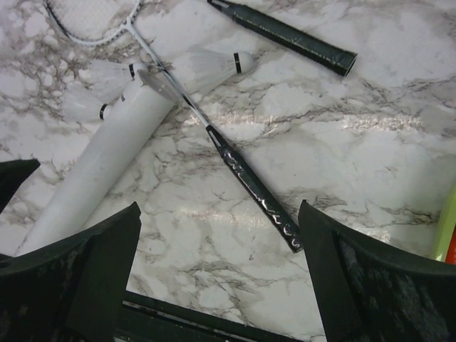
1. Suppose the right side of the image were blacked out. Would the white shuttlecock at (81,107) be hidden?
no
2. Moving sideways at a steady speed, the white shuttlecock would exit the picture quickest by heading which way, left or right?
left
